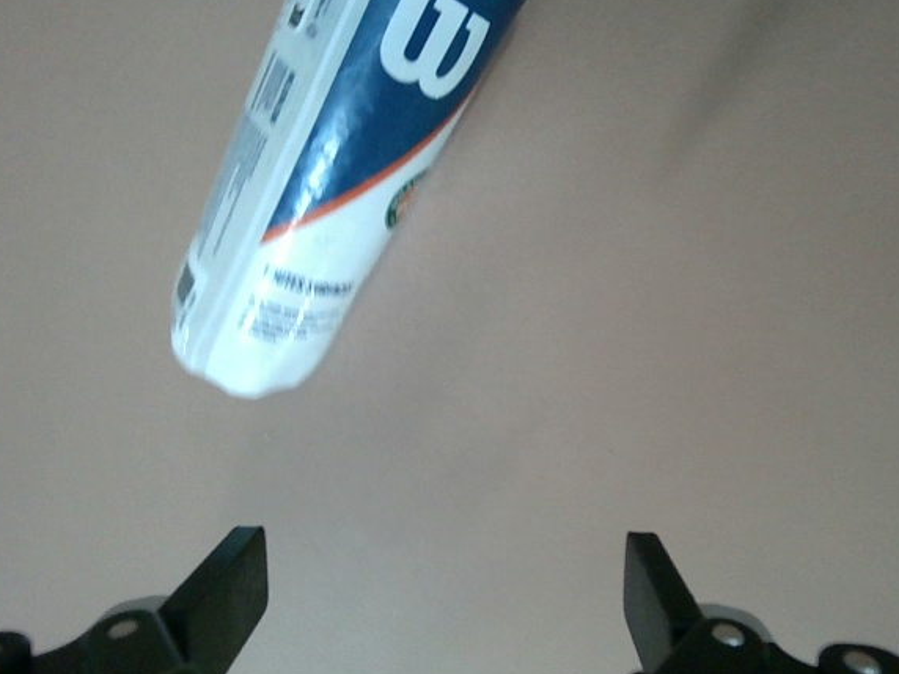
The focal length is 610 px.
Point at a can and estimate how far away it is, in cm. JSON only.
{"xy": [348, 157], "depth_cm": 21.4}
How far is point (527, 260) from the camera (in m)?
0.31
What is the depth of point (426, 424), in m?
0.37
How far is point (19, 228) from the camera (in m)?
0.31
